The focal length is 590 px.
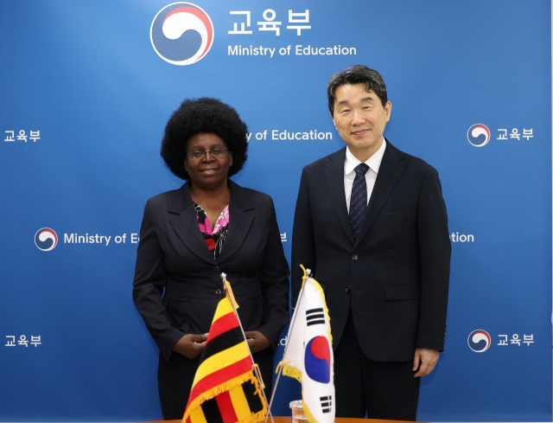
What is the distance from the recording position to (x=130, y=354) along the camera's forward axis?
3172mm

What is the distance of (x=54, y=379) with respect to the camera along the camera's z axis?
3.18 metres

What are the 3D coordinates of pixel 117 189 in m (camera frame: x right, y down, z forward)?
(-0.83, -0.12, 3.11)

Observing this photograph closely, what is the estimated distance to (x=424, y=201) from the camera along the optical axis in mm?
2053

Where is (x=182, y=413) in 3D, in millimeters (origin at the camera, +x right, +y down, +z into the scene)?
(-336, 721, 2121)

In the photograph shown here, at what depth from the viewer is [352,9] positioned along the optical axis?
3.05 m

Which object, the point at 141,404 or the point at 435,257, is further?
the point at 141,404

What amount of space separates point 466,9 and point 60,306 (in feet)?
8.58

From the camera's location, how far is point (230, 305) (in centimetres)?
149

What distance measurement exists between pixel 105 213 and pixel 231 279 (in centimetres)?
123

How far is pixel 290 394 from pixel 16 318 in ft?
4.94

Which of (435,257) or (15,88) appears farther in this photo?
(15,88)

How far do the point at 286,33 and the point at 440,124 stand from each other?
3.02ft

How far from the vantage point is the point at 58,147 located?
10.2 feet

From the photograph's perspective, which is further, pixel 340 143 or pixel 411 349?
pixel 340 143

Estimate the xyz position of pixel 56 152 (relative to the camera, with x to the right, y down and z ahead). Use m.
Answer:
(-1.15, -0.31, 3.10)

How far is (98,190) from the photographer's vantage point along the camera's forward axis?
10.2ft

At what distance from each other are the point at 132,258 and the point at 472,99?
195 centimetres

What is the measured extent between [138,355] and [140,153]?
1074 millimetres

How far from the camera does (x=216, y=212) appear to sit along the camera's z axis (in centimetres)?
226

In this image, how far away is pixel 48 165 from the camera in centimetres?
311
